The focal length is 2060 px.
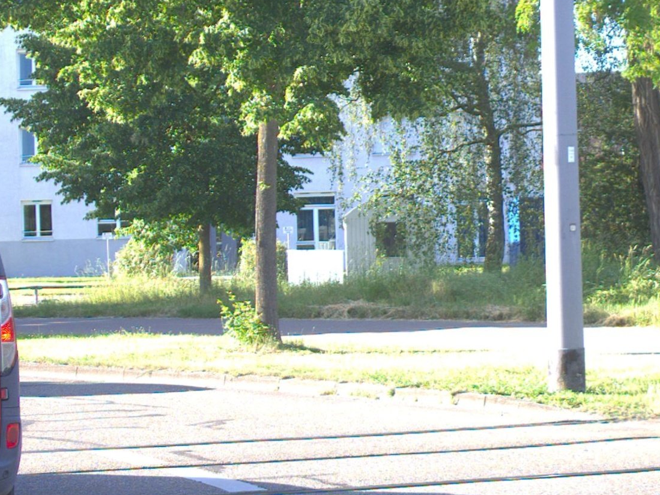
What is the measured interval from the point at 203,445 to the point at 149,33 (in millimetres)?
12087

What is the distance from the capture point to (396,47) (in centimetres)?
2385

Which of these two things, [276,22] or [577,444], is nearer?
[577,444]

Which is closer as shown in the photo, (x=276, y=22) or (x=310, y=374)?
(x=310, y=374)

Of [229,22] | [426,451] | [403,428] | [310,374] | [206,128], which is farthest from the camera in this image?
[206,128]

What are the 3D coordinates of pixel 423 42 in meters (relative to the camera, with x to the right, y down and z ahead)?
(1.07, -2.33, 23.52)

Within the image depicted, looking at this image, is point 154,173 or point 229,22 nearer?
point 229,22

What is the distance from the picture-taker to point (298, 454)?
14568mm

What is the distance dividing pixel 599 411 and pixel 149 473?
530 centimetres

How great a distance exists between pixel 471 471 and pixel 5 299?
454 cm

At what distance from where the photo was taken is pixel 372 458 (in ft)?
46.7

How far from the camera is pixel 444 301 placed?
33.0 m

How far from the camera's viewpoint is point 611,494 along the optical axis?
12.1 meters

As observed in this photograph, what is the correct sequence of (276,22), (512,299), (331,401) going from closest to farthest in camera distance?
(331,401) < (276,22) < (512,299)

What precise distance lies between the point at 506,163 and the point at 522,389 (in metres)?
24.2

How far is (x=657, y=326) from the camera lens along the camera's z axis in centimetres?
2886

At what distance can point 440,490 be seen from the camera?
1227 cm

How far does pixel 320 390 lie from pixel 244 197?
18.2 meters

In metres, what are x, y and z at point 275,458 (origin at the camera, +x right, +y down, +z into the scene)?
(-0.38, 1.45, 14.27)

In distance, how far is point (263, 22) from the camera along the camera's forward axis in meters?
23.5

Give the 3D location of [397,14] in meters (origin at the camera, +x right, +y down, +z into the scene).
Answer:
(0.74, -2.54, 22.59)

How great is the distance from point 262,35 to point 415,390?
18.3 feet

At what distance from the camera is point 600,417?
1706 centimetres
